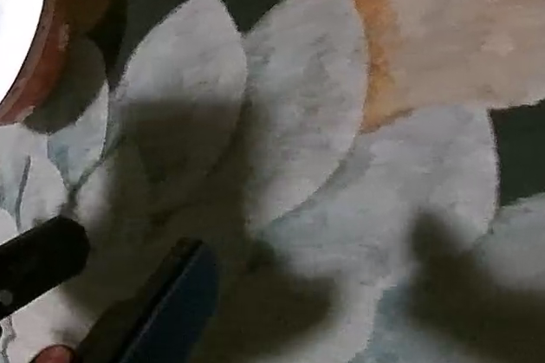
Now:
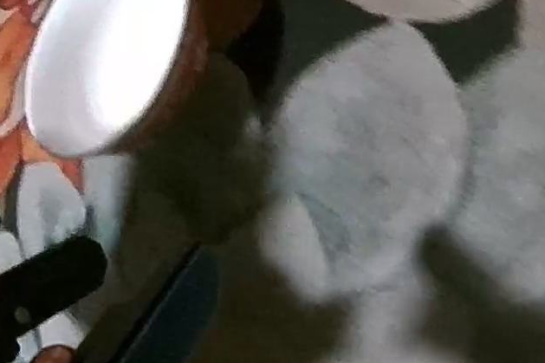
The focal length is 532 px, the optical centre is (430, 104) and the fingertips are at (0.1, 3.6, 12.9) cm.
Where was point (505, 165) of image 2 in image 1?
[274, 93]
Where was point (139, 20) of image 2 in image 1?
[15, 14]
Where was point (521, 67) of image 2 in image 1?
[288, 12]
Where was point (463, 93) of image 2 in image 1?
[245, 39]
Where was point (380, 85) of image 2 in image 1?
[189, 43]
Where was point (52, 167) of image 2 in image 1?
out of view
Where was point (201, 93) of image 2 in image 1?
[69, 70]
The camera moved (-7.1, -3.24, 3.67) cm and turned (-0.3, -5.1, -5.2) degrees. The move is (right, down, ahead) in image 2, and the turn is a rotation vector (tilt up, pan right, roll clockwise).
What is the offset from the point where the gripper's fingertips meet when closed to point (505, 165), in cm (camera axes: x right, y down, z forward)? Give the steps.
Same point in image 1: (274, 93)
Lens distortion: small
Without the rotation = (274, 93) rotated by (0.3, 5.1, 5.2) degrees = (326, 79)
Shift in x = 326 - 505 = -179 px
Pixels from centre = 326 - 430 = -104 px
Depth = (focal length · move right - pixels from centre · move ahead) / shift = (532 · (-7.1) - (-104) · 3.67) / (-179) = (-3777.2 - (-381.68)) / (-179) = -3395.52 / (-179) = 19.0 cm
Right of the camera = (x - centre x) · depth / focal length = (505 - 430) · 19.0 / 532 = 2.7 cm
Down from the camera = (y - centre y) · depth / focal length = (165 - 104) · 19.0 / 532 = 2.2 cm
Offset = (right, down, depth) - fingertips = (2.7, 2.2, 19.0) - (0.1, 3.6, 12.9) = (2.6, -1.4, 6.1) cm
Between the fingers? no
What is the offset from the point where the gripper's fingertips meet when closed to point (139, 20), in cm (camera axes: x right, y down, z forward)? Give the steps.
Same point in image 1: (15, 14)
Lens distortion: too large to triangulate
Depth by eye ≈ 22.3 cm
Right of the camera ≈ -13.7 cm
Down from the camera ≈ -4.0 cm
Offset = (right, down, depth) - fingertips = (-13.7, -4.0, 22.3) - (0.1, 3.6, 12.9) = (-13.8, -7.6, 9.4) cm
Between the fingers? no
